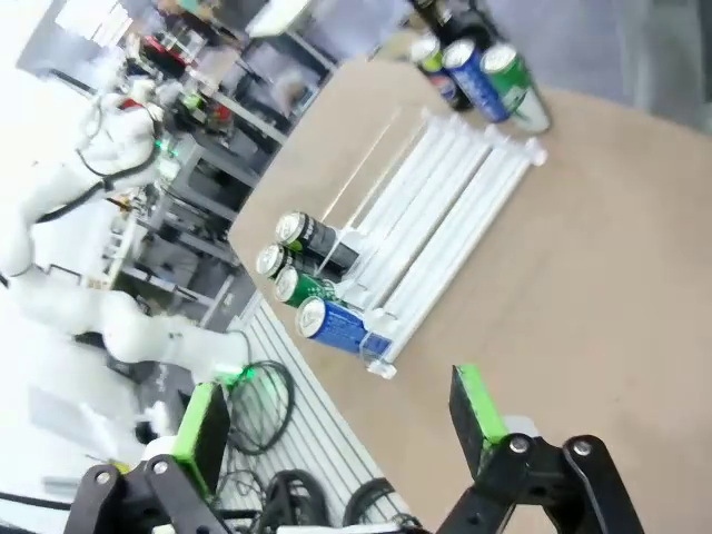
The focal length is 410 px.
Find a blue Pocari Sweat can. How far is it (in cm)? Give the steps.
Position in the image: (327, 323)
Edge pixels: (336, 347), (350, 310)
Size in the image = √((350 − 336)² + (347 − 310)²) = 40 px
Physical size ≈ 5.0 cm
Depth = focal length × physical size ÷ size in the image = 410 × 5.0 ÷ 40 = 51.2 cm
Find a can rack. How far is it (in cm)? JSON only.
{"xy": [453, 172], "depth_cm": 58.8}
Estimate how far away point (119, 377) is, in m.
3.119
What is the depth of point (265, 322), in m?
1.056
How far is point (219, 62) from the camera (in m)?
2.122
